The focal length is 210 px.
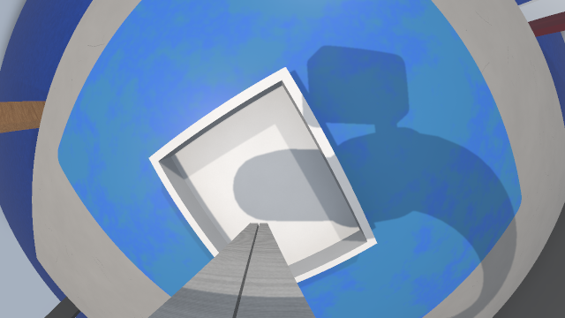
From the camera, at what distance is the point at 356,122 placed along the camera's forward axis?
0.14 m

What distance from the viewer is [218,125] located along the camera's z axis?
13.5cm

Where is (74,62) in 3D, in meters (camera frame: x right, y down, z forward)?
(-0.217, -0.101, 0.126)

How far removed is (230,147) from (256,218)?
2.11 inches

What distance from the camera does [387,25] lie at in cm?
12.3

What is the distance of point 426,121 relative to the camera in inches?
5.31

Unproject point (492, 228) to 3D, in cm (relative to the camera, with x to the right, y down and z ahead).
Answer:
(25.1, 8.3, 15.3)

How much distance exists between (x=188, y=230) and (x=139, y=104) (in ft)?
0.35

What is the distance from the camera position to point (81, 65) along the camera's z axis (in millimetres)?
127

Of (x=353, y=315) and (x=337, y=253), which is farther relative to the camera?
(x=353, y=315)

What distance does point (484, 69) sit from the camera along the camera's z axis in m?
0.12

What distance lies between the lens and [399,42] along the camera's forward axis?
0.12 metres

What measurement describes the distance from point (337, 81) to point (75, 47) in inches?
10.47

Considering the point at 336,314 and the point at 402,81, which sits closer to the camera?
the point at 402,81

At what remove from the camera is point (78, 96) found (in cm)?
13.2

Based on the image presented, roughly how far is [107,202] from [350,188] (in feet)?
0.70
